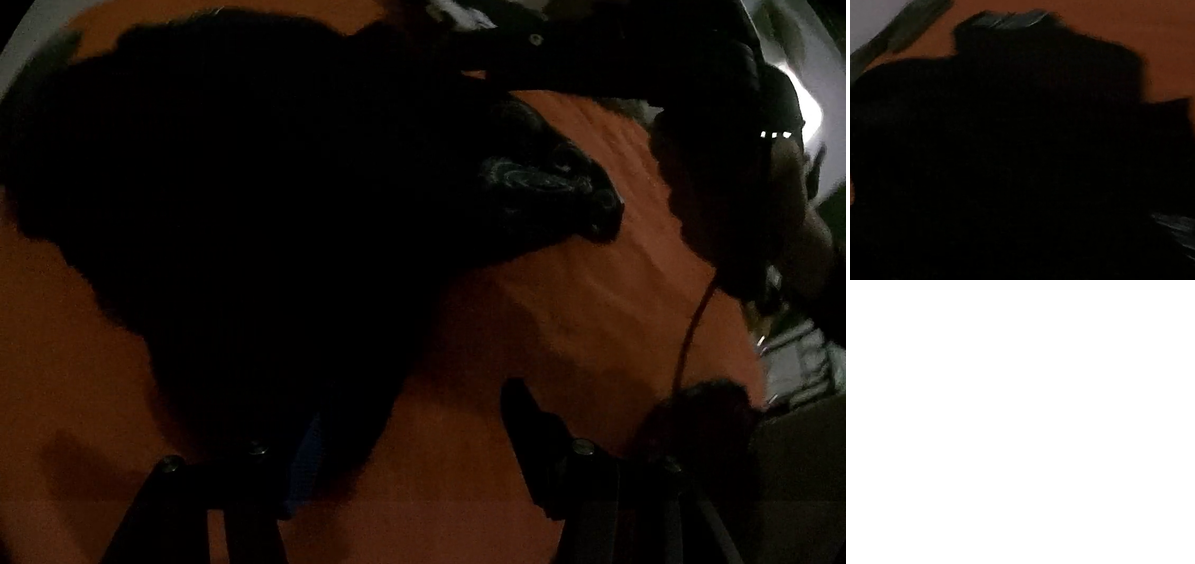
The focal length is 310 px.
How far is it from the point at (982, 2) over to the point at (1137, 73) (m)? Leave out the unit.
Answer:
0.387
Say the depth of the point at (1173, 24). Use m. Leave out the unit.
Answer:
0.335
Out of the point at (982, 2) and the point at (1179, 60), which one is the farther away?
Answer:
point at (982, 2)
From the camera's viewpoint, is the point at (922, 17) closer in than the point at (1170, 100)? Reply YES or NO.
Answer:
NO.
